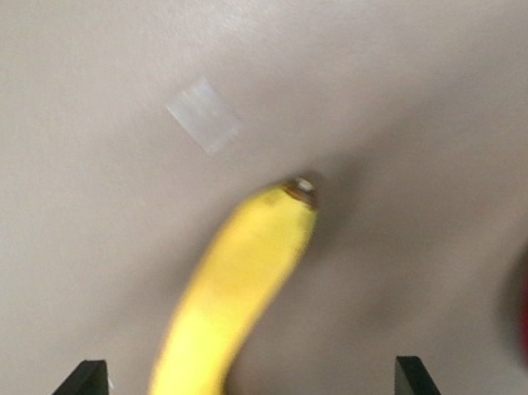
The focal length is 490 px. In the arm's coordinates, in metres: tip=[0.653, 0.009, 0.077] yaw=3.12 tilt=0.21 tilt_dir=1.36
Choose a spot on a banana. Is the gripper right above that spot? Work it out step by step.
Banana: pixel (257, 248)
Spot straight below the gripper: (266, 286)
Error right in the picture: about -0.003 m
Error up in the picture: about 0.017 m
Picture right, in the arm's axes = (cos(yaw), sin(yaw)) = (cos(3.12), sin(3.12)) = (-1.000, 0.022)
Picture up, in the arm's axes = (-sin(yaw), cos(yaw)) = (-0.022, -1.000)
Move = error right * picture right + error up * picture up = -0.003 * (-1.000, 0.022) + 0.017 * (-0.022, -1.000) = (0.003, -0.017) m
New position = tip + move = (0.653, 0.009) + (0.003, -0.017) = (0.656, -0.008) m
Distance to move = sqrt(0.003^2 + (-0.017)^2) = 0.017 m
Lined up (within 0.02 m)? 0.017 < 0.02, so yes
